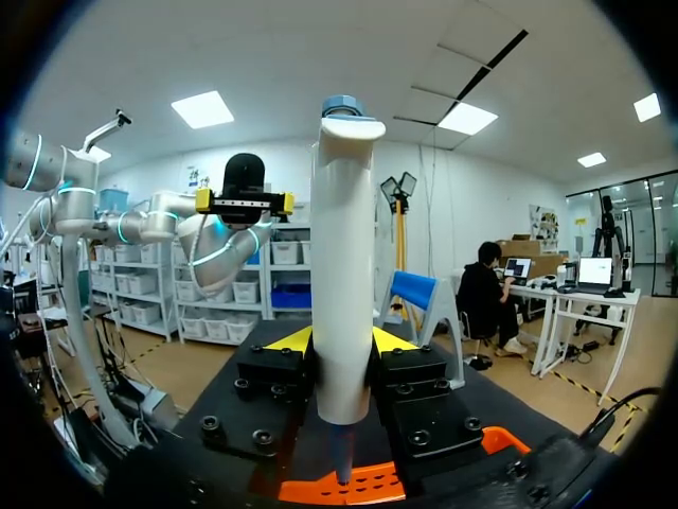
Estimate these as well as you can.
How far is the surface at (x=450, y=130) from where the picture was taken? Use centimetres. That's 243.0 cm.
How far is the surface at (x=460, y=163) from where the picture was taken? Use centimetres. That's 298.0 cm.
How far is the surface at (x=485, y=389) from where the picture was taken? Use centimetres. That's 35.7 cm.
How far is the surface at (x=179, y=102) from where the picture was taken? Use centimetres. That's 145.4 cm.
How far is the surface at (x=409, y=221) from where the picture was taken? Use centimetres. That's 283.4 cm.
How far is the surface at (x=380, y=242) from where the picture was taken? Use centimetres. That's 263.4 cm.
